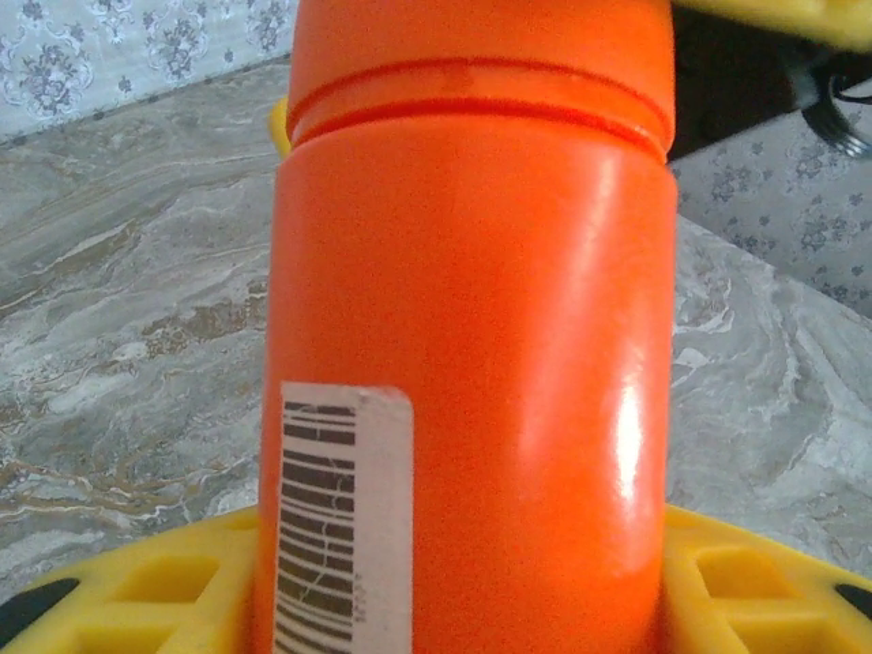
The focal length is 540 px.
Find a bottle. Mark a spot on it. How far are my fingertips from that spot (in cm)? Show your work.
Where the fingertips would meet: at (450, 529), depth ≈ 9.3 cm
Bottle: at (463, 339), depth ≈ 5.5 cm
Ahead = object depth − fingertip depth = 5.5 − 9.3 = -3.8 cm
Right of the fingertips ≈ 0.1 cm
Down from the fingertips ≈ -3.4 cm
Total distance = √(ahead² + right² + down²) = √((-3.8)² + 0.1² + (-3.4)²) = 5.1 cm
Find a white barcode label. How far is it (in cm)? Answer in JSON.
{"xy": [341, 518], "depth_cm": 5.7}
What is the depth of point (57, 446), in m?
0.254
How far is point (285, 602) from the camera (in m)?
0.061
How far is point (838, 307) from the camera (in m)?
0.571
